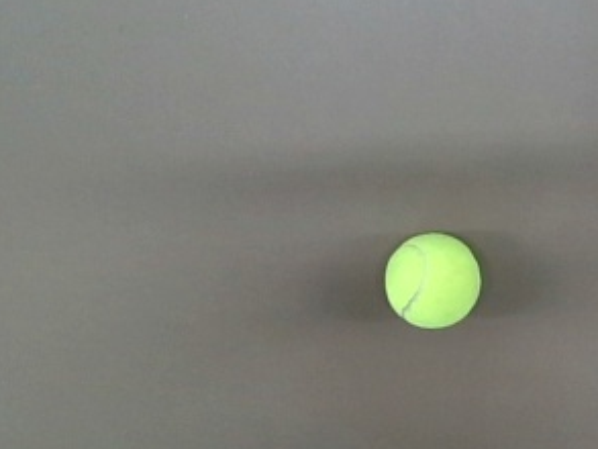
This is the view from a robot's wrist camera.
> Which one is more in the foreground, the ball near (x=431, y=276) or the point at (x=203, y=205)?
ball near (x=431, y=276)
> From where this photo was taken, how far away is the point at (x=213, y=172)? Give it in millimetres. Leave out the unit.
588
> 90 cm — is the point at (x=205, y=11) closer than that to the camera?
yes
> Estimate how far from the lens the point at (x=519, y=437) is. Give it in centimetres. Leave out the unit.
60.3
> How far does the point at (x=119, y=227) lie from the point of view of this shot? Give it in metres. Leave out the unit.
0.611
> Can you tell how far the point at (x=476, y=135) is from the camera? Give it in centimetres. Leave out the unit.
54.7
